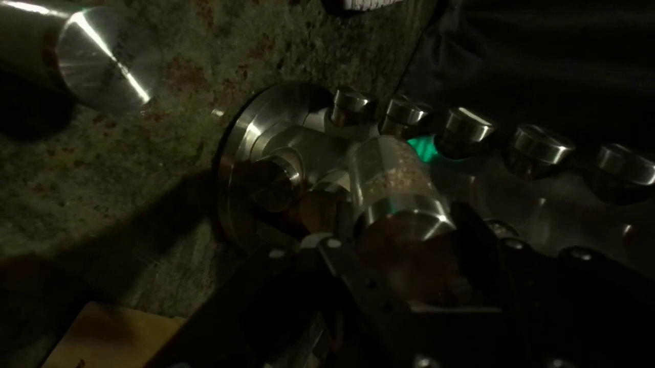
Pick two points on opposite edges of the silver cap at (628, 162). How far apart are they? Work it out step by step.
Real span ≈ 2.0 cm
Endpoints: (622, 178), (633, 150)
Span in the image = √((633 − 622)² + (178 − 150)²) = 30 px
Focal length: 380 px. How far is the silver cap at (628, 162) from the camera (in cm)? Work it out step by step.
Distance from the camera = focal length × real span ÷ span in the image = 380 × 2.0 ÷ 30 = 25.3 cm
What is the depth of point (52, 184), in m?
0.236
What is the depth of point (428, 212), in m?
0.144
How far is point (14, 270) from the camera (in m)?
0.233
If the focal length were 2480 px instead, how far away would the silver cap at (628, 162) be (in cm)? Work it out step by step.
Distance from the camera = focal length × real span ÷ span in the image = 2480 × 2.0 ÷ 30 = 165.3 cm
